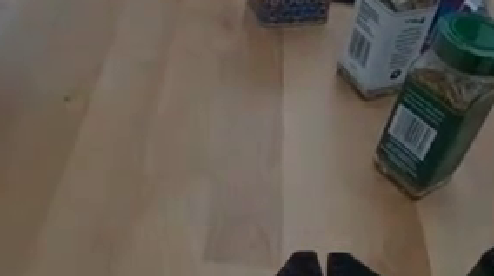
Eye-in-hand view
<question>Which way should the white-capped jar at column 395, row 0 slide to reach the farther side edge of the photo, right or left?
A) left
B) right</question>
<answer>A) left</answer>
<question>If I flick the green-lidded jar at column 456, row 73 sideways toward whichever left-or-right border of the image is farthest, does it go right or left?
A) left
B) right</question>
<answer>A) left</answer>
